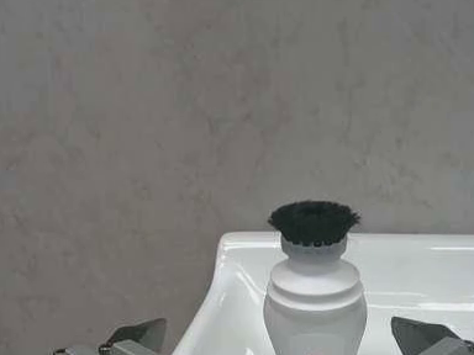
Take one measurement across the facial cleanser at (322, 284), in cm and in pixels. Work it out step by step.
Real size ≈ 3.6 cm
Edges: (268, 284), (362, 284)
Apparent size = 362 - 268 = 94 px
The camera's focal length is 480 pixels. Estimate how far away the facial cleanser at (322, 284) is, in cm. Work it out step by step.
Distance from the camera = focal length · real size / apparent size = 480 · 3.6 / 94 = 18.4 cm
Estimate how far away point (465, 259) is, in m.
0.346
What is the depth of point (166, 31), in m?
0.356
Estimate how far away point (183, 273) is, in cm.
41.1
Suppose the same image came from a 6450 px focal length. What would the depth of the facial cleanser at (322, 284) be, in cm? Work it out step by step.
Distance from the camera = focal length · real size / apparent size = 6450 · 3.6 / 94 = 247.0 cm
